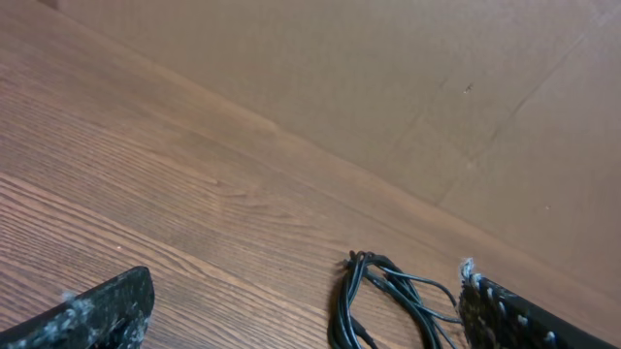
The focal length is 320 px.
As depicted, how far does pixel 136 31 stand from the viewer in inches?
21.73

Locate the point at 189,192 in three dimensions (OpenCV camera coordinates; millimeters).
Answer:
(-136, 19, 352)

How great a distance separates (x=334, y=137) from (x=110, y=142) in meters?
0.377

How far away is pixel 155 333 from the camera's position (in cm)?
22.3

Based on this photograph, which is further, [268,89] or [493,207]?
[493,207]

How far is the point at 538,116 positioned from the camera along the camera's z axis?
22.14 inches

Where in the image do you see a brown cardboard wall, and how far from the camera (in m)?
(388, 88), 0.562 m

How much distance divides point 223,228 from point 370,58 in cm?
38.3

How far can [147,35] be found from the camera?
553 mm

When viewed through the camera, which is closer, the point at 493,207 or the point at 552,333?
the point at 552,333

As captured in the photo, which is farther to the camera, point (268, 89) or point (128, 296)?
point (268, 89)

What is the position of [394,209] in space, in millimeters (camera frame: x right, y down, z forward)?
(146, 61, 555)

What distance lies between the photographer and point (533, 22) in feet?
1.627

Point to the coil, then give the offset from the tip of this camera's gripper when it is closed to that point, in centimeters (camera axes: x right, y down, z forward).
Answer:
(342, 305), offset (3.0, 9.2, 20.7)

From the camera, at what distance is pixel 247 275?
0.300 m

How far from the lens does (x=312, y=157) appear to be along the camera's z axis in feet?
1.873

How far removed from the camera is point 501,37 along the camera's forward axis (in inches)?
20.04

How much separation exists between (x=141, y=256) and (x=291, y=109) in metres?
0.397

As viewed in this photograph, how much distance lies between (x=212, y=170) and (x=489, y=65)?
0.482 meters
